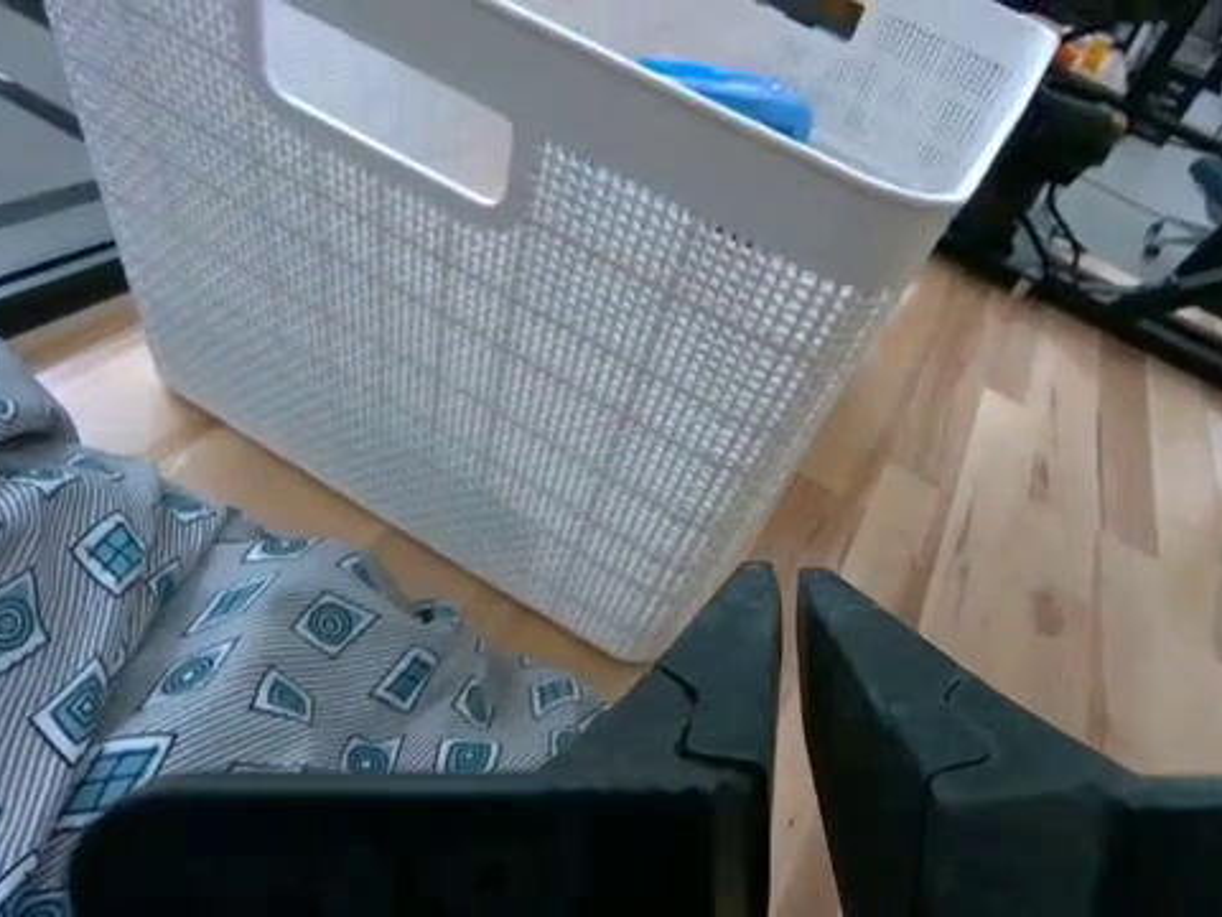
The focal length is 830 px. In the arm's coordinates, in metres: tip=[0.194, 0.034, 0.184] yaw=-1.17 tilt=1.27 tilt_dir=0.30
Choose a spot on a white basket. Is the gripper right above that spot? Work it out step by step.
White basket: at (530, 309)
Spot straight below the gripper: below the image
Error right in the image ≈ -0.053 m
Error up in the image ≈ 0.143 m
Image right, in the arm's axes = (cos(yaw), sin(yaw)) = (cos(-1.17), sin(-1.17)) = (0.390, -0.921)
Image up, in the arm's axes = (-sin(yaw), cos(yaw)) = (0.921, 0.390)
Move = error right × image right + error up × image up = -0.053 × (0.390, -0.921) + 0.143 × (0.921, 0.390) = (0.111, 0.105) m
New position = tip + move = (0.194, 0.034) + (0.111, 0.105) = (0.305, 0.139) m
Distance to move = √(0.111² + 0.105²) = 0.153 m
Lined up (within 0.02 m)? 0.153 ≥ 0.02, so no
